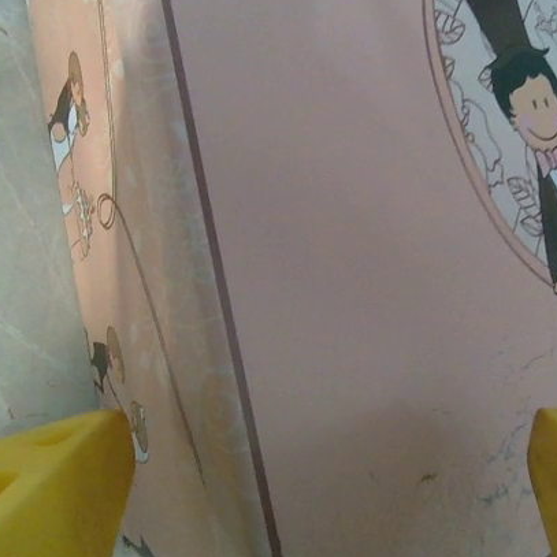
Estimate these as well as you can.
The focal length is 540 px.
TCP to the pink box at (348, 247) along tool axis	0.014m
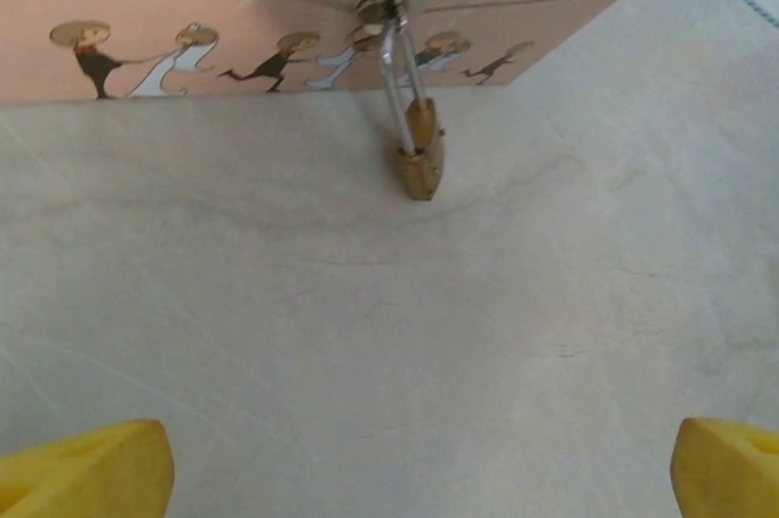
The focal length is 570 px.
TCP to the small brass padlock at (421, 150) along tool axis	0.129m
